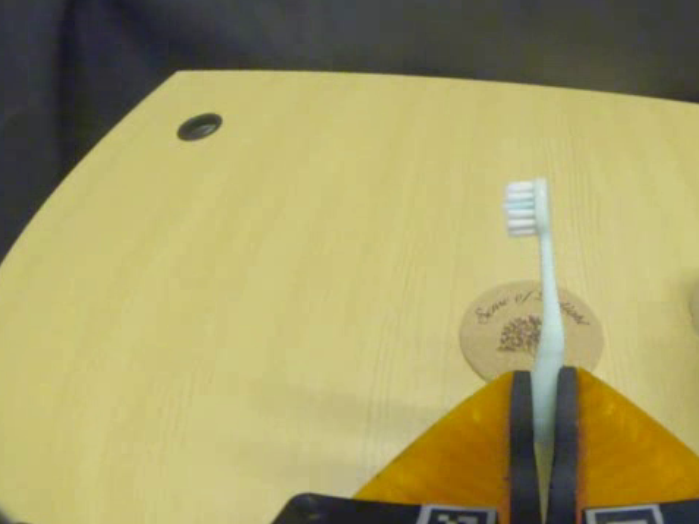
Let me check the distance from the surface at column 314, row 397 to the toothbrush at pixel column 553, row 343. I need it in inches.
8.2 in
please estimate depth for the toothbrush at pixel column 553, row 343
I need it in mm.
141 mm
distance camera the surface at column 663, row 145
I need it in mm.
441 mm
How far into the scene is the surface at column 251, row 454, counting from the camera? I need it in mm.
289 mm
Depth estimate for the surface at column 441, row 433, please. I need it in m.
0.108 m
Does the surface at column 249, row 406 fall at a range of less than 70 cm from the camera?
yep
